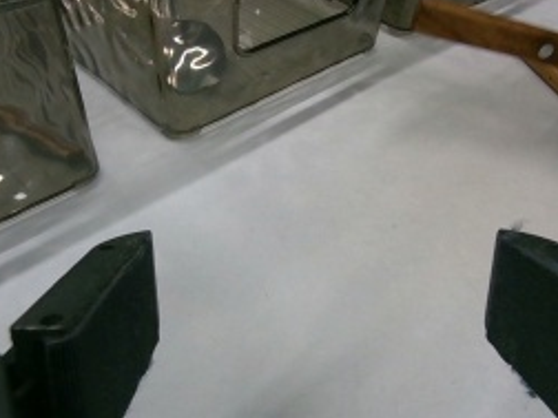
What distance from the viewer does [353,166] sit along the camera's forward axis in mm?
218

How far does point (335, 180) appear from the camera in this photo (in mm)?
211

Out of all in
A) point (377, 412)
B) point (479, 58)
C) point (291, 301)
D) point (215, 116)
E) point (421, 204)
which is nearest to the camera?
point (377, 412)

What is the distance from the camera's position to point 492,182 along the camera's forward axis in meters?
0.217

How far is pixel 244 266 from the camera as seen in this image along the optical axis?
0.175 metres

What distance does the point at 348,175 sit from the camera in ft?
0.700

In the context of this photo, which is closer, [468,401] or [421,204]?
[468,401]

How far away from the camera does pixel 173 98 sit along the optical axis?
0.675 ft

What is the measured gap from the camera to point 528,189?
21.6 cm

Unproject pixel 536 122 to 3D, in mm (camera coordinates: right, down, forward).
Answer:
(137, -46, 253)

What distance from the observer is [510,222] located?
7.87 inches

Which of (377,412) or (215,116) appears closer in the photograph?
(377,412)

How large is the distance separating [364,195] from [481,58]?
156mm

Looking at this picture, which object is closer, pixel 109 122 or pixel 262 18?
pixel 109 122

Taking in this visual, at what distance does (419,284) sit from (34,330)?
139 mm

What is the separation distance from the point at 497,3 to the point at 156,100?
28.1cm

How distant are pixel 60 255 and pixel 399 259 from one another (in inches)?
4.90

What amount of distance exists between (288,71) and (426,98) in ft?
0.254

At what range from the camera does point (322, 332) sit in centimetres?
15.8

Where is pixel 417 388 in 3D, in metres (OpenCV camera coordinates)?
(0.043, 0.056, 0.146)

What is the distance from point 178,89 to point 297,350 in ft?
0.388

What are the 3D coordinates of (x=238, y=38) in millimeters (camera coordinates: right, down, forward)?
(-17, -73, 208)

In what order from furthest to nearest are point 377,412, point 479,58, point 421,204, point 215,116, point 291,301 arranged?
1. point 479,58
2. point 215,116
3. point 421,204
4. point 291,301
5. point 377,412
